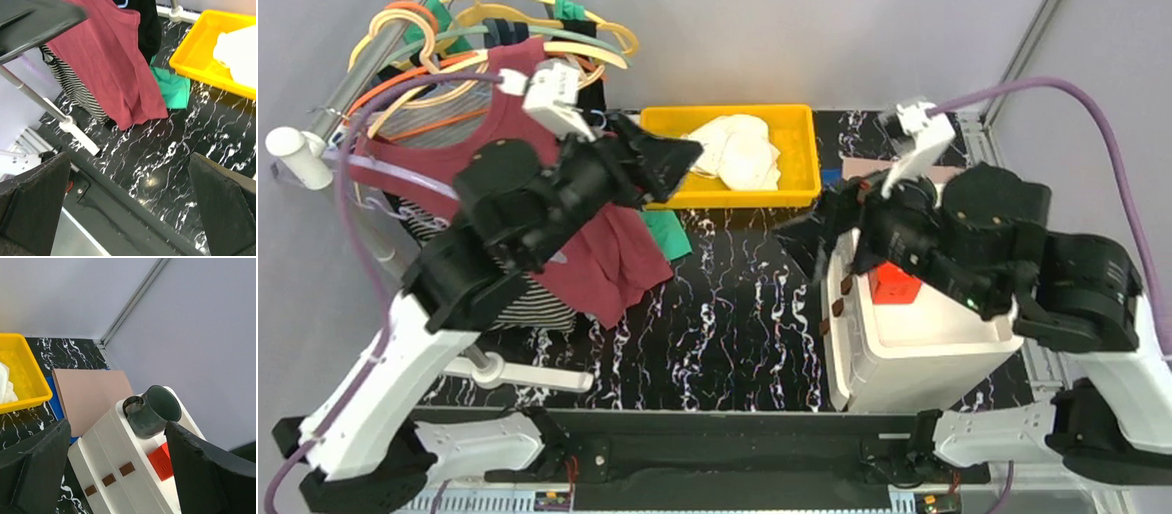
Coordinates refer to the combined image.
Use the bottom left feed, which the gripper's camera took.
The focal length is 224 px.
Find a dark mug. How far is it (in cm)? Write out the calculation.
Pixel: (155, 411)
Edges: (129, 423), (176, 399)
Span in pixels = sqrt((176 - 129)^2 + (423 - 399)^2) = 53 px
Physical span ≈ 11.7 cm
Depth = focal length * physical span / span in pixels = 224 * 11.7 / 53 = 49.4 cm
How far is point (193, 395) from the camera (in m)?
0.829
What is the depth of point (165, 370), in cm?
88.9
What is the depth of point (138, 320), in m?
0.936
